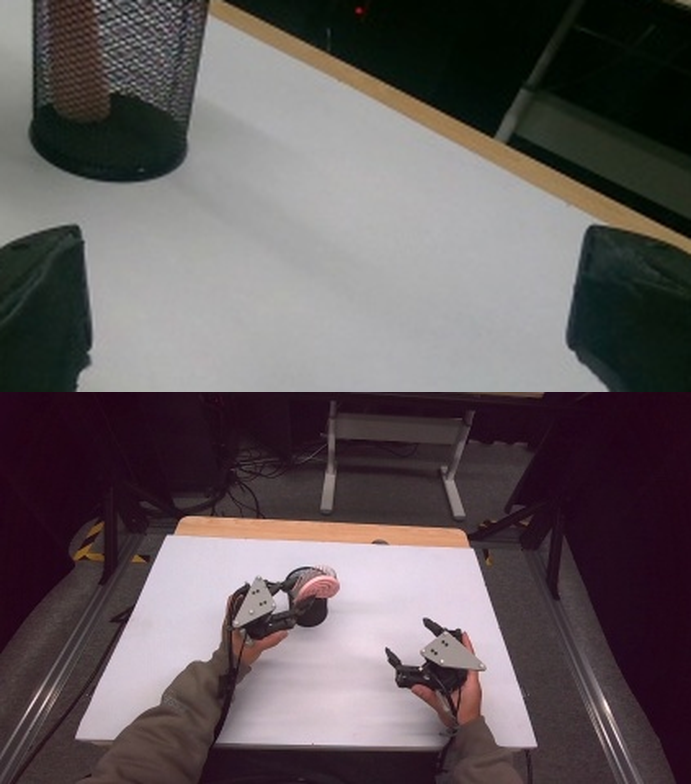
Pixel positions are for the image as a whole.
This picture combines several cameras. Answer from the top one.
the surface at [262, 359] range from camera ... 0.211m.
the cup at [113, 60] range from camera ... 0.236m.
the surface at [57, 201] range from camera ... 0.244m.
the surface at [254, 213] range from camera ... 0.285m.
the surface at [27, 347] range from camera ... 0.065m.
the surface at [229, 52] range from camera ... 0.449m.
